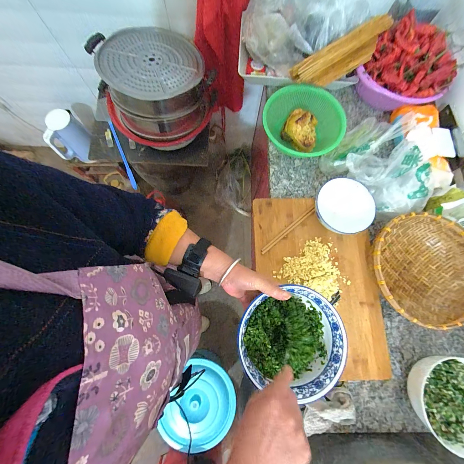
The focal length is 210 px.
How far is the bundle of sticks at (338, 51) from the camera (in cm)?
61.1
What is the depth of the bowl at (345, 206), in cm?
57.4
